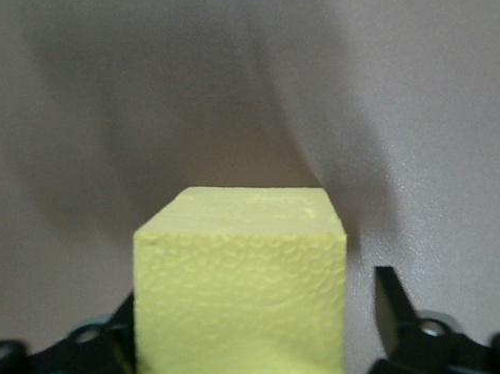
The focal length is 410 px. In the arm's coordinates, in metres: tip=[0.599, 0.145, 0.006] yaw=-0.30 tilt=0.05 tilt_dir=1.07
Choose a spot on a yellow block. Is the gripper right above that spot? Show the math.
Yellow block: pixel (239, 286)
Spot straight below the gripper: (272, 277)
Offset right in the image ≈ -0.006 m
Offset up in the image ≈ 0.023 m (as if seen from straight overhead; perspective puts the point's pixel below the landing spot)
Image right, in the arm's axes = (cos(yaw), sin(yaw)) = (cos(-0.30), sin(-0.30)) = (0.955, -0.296)
Image up, in the arm's axes = (-sin(yaw), cos(yaw)) = (0.296, 0.955)
Move = offset right × image right + offset up × image up = -0.006 × (0.955, -0.296) + 0.023 × (0.296, 0.955) = (0.001, 0.024) m
Target = tip + move = (0.599, 0.145) + (0.001, 0.024) = (0.600, 0.169) m
Distance to move = √(0.001² + 0.024²) = 0.024 m
Lined up (within 0.02 m)? 0.024 ≥ 0.02, so no
